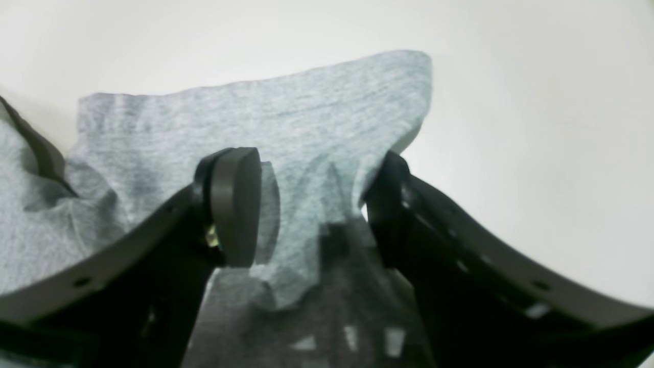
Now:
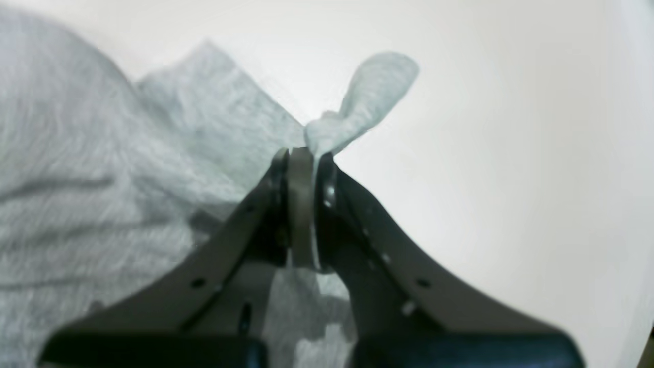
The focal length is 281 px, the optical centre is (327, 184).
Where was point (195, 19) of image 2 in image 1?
[149, 23]
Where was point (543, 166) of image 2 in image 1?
out of view
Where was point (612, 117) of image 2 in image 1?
out of view
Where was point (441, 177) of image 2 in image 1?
[566, 158]
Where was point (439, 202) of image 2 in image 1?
[571, 207]
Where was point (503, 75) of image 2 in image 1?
out of view
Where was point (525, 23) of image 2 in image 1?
out of view
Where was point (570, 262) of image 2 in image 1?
out of view
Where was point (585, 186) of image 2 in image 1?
out of view
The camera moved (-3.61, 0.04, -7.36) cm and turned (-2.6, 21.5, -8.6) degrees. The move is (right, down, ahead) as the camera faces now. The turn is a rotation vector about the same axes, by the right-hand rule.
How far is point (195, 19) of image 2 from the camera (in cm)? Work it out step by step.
Match in image 1: (149, 23)
Lens distortion: small
Without the rotation = (149, 23) rotated by (2.6, -21.5, 8.6) degrees = (-23, -113)
Disparity in x = -23 − 195 = -218 px
Pixels from centre = -23 − 327 = -350 px
Depth = (focal length × move right − pixels from centre × move ahead) ÷ disparity = (281 × (-3.61) − (-350) × (-7.36)) ÷ (-218) = (-1014.41 − 2576) ÷ (-218) = -3590.41 ÷ (-218) = 16.5 cm
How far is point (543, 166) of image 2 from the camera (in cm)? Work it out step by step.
Match in image 1: out of view, so can't triangulate
Depth by eye ≈ 22.5 cm
